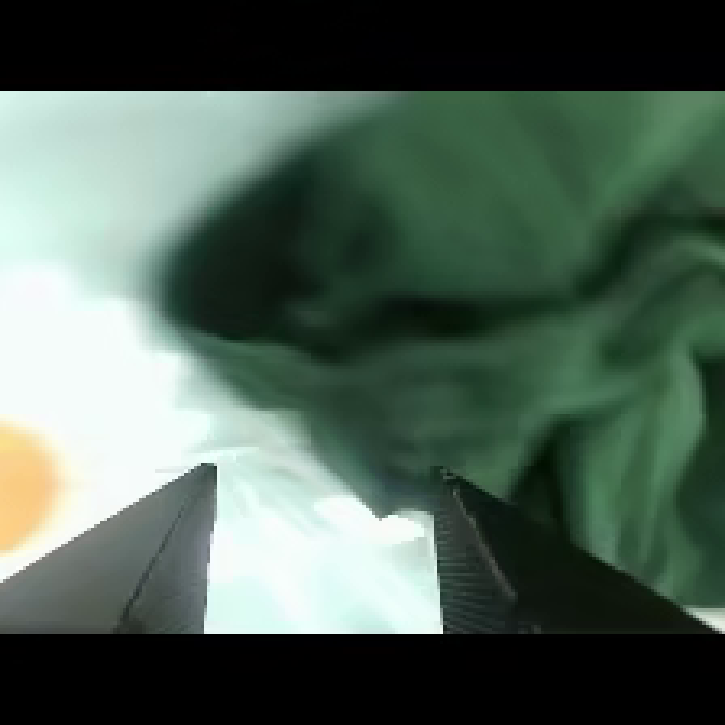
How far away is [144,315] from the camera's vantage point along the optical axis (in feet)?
0.697

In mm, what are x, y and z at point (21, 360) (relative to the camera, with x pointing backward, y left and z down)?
(-199, 81, -4)

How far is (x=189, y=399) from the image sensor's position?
22.7 centimetres

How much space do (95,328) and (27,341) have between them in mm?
17

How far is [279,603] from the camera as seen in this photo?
26.5cm

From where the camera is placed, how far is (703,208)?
0.919 feet

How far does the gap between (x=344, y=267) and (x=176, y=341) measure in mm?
57

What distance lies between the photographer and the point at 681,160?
270 millimetres

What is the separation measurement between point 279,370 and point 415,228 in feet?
0.206

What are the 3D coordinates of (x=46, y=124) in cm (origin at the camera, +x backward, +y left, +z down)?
(-18.5, 6.9, -6.0)

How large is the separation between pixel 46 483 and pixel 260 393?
0.217ft

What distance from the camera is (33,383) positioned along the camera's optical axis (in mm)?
202

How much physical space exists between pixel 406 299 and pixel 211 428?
0.247ft

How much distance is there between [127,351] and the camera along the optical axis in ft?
0.699

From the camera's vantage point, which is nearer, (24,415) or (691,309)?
(24,415)

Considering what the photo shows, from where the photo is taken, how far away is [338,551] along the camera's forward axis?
0.894 ft

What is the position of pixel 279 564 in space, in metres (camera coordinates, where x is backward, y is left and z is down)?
(-0.260, 0.019, 0.064)

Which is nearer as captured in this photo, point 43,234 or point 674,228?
point 43,234

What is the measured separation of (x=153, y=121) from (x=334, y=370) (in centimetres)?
9.3

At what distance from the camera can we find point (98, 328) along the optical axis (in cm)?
20.7
